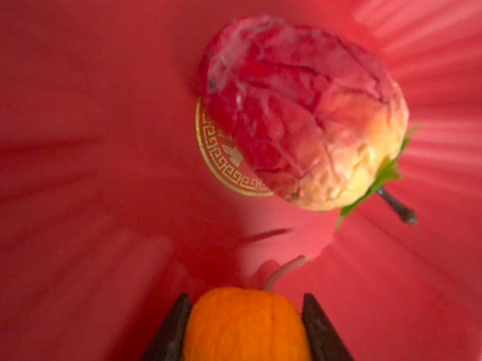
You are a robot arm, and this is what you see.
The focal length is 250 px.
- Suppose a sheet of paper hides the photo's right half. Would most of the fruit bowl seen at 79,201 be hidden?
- No.
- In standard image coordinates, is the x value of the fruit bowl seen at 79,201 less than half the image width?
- Yes.
